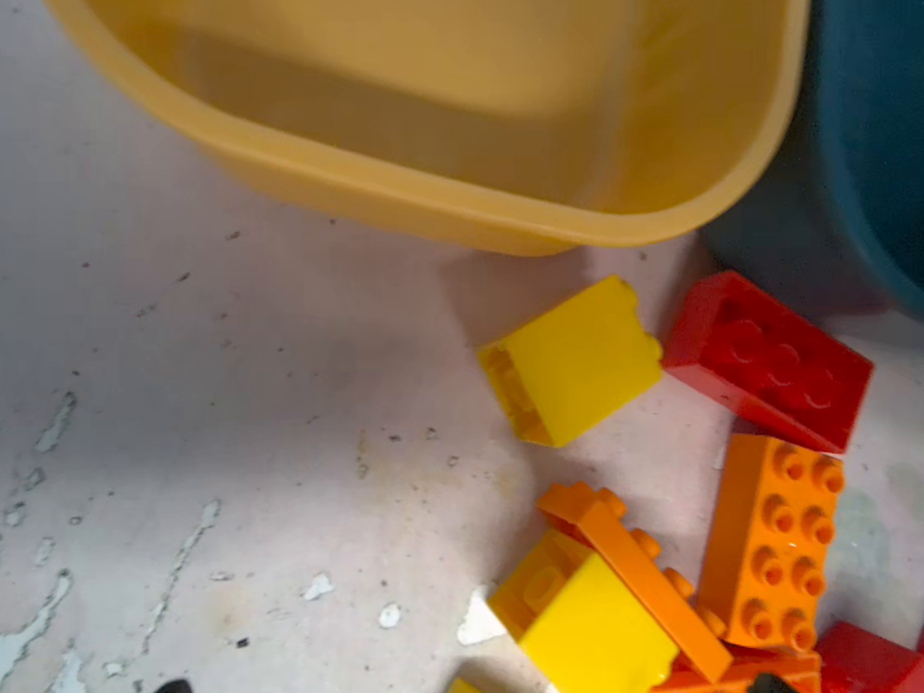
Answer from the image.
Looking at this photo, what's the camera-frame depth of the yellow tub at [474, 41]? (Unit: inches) 6.9 inches
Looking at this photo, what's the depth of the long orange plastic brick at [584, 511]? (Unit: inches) 6.1 inches
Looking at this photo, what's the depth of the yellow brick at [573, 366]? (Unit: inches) 6.0 inches
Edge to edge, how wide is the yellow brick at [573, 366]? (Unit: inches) 1.2 inches
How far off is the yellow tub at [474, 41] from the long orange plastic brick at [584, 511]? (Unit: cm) 13.9 centimetres
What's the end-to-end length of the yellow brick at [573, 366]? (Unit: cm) 4.6 centimetres
